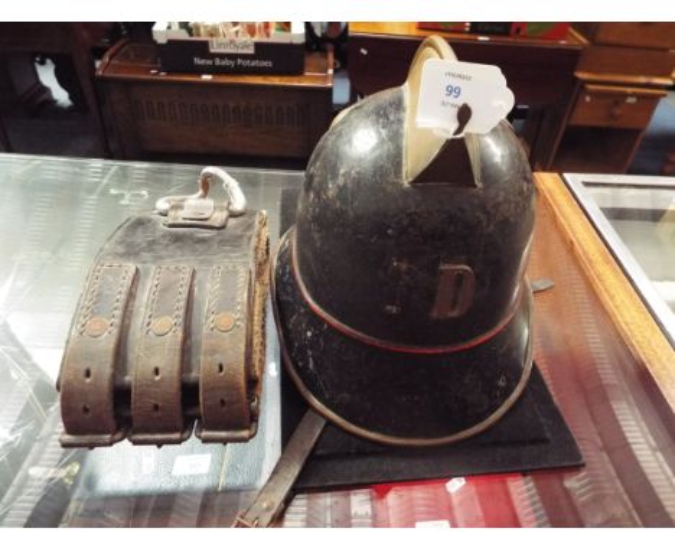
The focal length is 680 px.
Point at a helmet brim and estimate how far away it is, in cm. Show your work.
Location: (397, 375)
Edges: (281, 346), (515, 401)
Size in the image = √((515 - 281)² + (401 - 346)²) = 240 px
Actual size ≈ 23.6 cm
Distance = focal length × actual size / size in the image = 680 × 23.6 / 240 = 66.9 cm
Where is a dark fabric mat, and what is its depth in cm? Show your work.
Location: (465, 457)
Edges: (283, 417), (580, 457)
Size in the image = √((580 - 283)² + (457 - 417)²) = 300 px
Actual size ≈ 29.9 cm
Distance = focal length × actual size / size in the image = 680 × 29.9 / 300 = 67.8 cm
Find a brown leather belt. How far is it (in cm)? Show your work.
Location: (170, 332)
Edges: (107, 444), (240, 202)
Size in the image = √((240 - 107)² + (444 - 202)²) = 276 px
Actual size ≈ 25.7 cm
Distance = focal length × actual size / size in the image = 680 × 25.7 / 276 = 63.3 cm
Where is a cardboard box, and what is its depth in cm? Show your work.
Location: (231, 48)
Edges: (157, 45), (303, 49)
Size in the image = √((303 - 157)² + (49 - 45)²) = 146 px
Actual size ≈ 28.5 cm
Distance = focal length × actual size / size in the image = 680 × 28.5 / 146 = 132.7 cm
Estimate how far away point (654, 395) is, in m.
0.706
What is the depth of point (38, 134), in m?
1.669
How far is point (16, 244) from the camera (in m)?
0.956
